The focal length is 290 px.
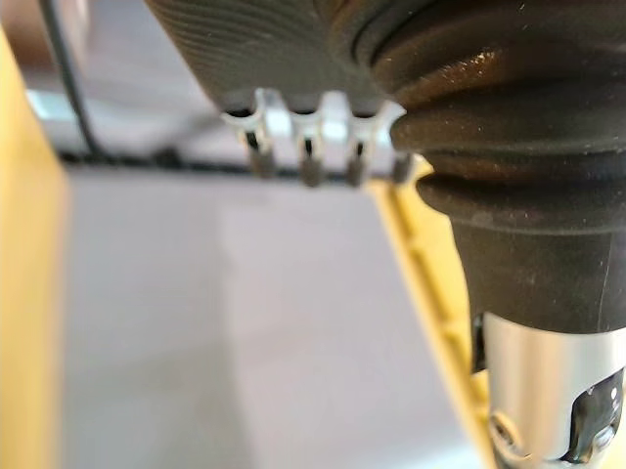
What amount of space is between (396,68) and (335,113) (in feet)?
0.194

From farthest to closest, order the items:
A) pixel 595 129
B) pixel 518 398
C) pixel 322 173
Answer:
1. pixel 322 173
2. pixel 518 398
3. pixel 595 129

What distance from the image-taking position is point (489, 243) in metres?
0.067

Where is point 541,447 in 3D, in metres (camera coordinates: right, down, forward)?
(0.053, 0.049, 0.071)

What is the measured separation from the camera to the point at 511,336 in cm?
6.9

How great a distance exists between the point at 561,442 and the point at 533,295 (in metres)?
0.039

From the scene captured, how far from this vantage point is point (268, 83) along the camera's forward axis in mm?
97

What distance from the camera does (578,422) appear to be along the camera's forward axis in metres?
0.072

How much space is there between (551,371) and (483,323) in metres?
0.016

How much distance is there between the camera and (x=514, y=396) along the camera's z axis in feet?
0.240

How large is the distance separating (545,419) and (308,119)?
0.131 m

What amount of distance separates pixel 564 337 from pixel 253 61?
0.339 feet

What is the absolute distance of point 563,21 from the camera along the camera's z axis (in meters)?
0.047

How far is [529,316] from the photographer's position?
63 millimetres

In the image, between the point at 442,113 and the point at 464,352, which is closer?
the point at 442,113

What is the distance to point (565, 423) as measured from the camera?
0.068 metres

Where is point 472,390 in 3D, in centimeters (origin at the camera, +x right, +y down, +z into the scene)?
(12.3, 11.9, 24.2)

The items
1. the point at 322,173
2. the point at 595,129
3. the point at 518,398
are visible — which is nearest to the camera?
the point at 595,129

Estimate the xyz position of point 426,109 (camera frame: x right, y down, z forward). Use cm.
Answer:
(2.2, -2.8, 6.2)

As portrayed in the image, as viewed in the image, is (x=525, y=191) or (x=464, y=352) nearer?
(x=525, y=191)

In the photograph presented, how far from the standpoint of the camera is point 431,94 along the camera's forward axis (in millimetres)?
60

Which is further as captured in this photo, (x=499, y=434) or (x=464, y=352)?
(x=464, y=352)
